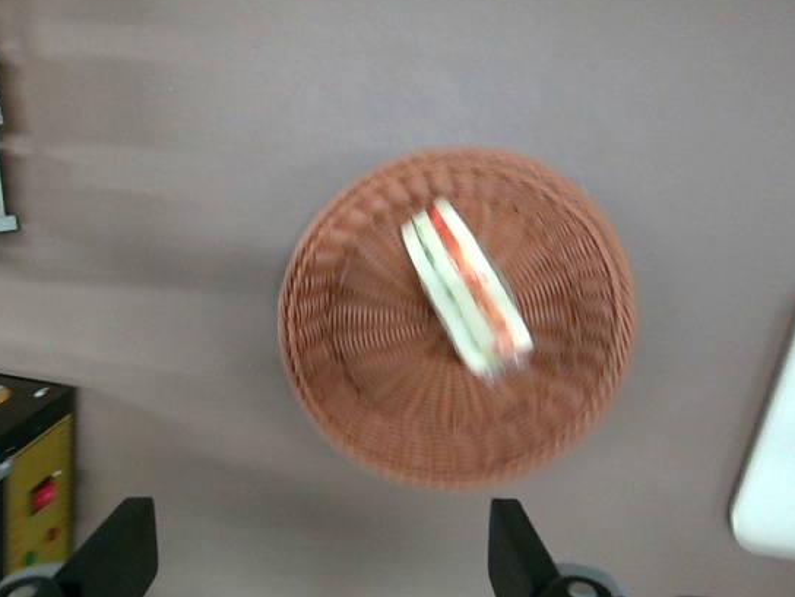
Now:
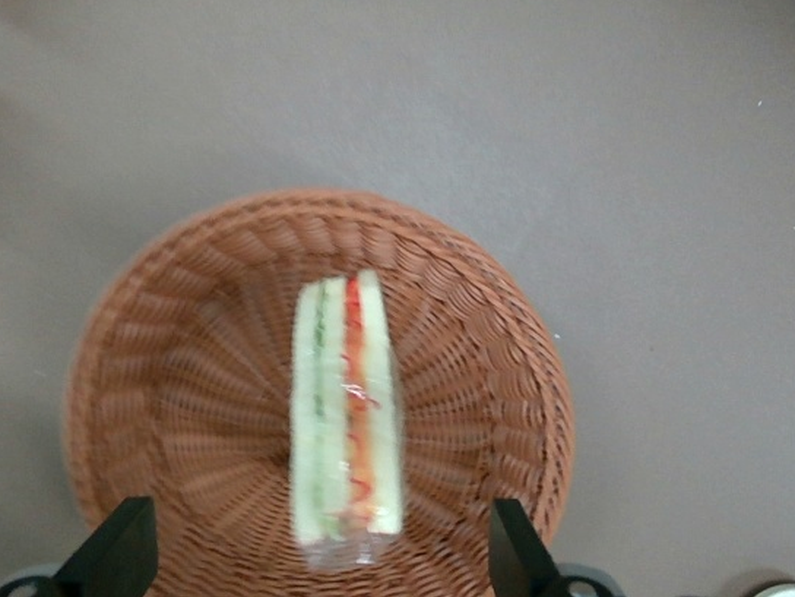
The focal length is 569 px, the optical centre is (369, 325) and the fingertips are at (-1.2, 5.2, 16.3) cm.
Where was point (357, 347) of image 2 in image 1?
[456, 249]
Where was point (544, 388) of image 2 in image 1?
[597, 240]
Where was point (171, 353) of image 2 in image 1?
[332, 312]
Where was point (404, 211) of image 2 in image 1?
[448, 150]
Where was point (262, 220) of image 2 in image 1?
[362, 198]
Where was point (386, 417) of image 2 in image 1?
[494, 282]
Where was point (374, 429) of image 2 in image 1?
[491, 292]
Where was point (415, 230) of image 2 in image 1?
[460, 158]
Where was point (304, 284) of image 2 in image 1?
[400, 226]
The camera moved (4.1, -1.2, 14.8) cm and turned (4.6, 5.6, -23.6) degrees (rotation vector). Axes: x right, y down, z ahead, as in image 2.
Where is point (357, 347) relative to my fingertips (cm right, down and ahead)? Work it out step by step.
Same point in image 1: (456, 249)
Lens distortion: small
With the camera's turn undone = (456, 249) rotated by (-4.6, -5.6, 23.6) degrees = (414, 324)
Parallax in x = 414 - 357 = 57 px
Pixels from centre = 414 - 369 = 45 px
Depth = (focal length * move right - pixels from centre * move ahead) / parallax = (569 * 4.1 - 45 * 14.8) / 57 = (2332.9 - 666) / 57 = 1666.9 / 57 = 29.2 cm
Right of the camera = (x - centre x) * depth / focal length = (357 - 369) * 29.2 / 569 = -0.6 cm
Down from the camera = (y - centre y) * depth / focal length = (347 - 325) * 29.2 / 569 = 1.1 cm
Offset = (right, down, depth) - fingertips = (-0.6, 1.1, 29.2) - (-1.2, 5.2, 16.3) = (0.6, -4.1, 12.9) cm
Is that point where the fingertips would close? no
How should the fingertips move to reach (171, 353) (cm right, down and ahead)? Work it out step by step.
Same point in image 1: (332, 312)
Lens distortion: small
With the camera's turn undone = (332, 312) rotated by (-4.6, -5.6, 23.6) degrees = (276, 331)
Parallax in x = 276 - 171 = 105 px
Pixels from centre = 276 - 369 = -93 px
Depth = (focal length * move right - pixels from centre * move ahead) / parallax = (569 * 4.1 - (-93) * 14.8) / 105 = (2332.9 - (-1376.4)) / 105 = 3709.3 / 105 = 35.3 cm
Right of the camera = (x - centre x) * depth / focal length = (171 - 369) * 35.3 / 569 = -12.3 cm
Down from the camera = (y - centre y) * depth / focal length = (353 - 325) * 35.3 / 569 = 1.7 cm
Offset = (right, down, depth) - fingertips = (-12.3, 1.7, 35.3) - (-1.2, 5.2, 16.3) = (-11.1, -3.5, 19.0) cm
Is that point where the fingertips would close? no
